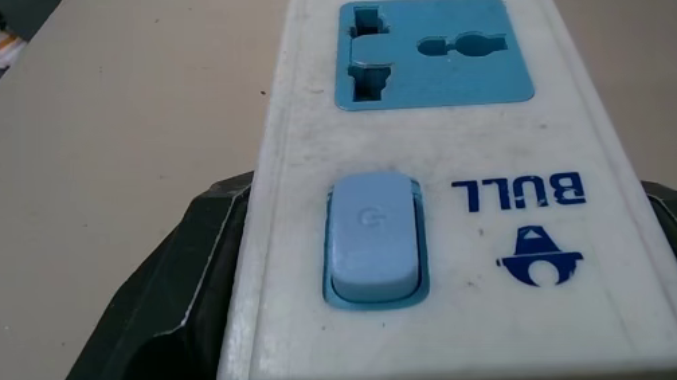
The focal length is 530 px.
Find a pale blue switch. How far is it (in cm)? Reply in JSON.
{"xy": [374, 251], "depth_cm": 6.3}
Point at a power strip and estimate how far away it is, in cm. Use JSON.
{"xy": [457, 251], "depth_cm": 6.5}
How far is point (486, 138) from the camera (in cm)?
7.7
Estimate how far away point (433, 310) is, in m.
0.06
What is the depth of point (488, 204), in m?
0.07
